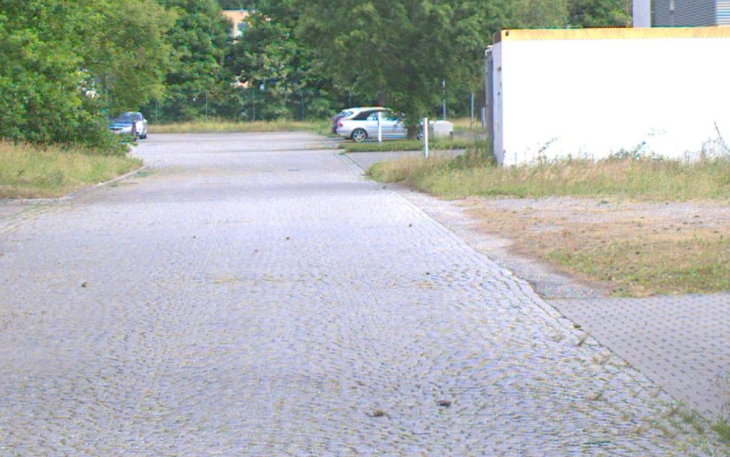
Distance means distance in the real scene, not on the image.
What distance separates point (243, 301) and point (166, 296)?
1.13 metres

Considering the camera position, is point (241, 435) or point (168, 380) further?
point (168, 380)

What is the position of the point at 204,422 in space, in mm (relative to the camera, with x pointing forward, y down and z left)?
(13527, 958, 799)

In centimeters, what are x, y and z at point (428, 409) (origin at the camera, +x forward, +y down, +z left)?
(1401, 93, -33)

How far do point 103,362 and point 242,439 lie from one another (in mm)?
3892

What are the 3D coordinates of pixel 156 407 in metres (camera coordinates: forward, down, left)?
(14.26, 0.93, 1.09)

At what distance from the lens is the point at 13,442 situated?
1274 cm

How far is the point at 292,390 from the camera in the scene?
15.0m

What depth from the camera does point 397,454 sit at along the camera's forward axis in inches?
483

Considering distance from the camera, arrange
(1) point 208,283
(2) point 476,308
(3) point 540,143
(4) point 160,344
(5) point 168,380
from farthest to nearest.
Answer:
(3) point 540,143 → (1) point 208,283 → (2) point 476,308 → (4) point 160,344 → (5) point 168,380

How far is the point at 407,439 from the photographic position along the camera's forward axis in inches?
504

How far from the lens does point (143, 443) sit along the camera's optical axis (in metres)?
12.8

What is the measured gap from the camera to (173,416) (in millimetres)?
13927

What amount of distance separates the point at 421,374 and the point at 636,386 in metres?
1.39

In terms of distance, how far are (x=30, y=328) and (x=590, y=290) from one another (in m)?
5.11

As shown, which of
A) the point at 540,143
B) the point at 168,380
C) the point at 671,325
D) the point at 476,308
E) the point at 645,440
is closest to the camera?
the point at 645,440

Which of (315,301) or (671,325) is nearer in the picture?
(671,325)

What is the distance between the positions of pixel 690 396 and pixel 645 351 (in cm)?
243

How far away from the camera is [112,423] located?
13.5m

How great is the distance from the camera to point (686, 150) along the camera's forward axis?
1910 inches

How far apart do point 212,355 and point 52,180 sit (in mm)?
34540

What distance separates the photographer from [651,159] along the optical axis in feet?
151

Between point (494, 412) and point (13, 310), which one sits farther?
point (13, 310)
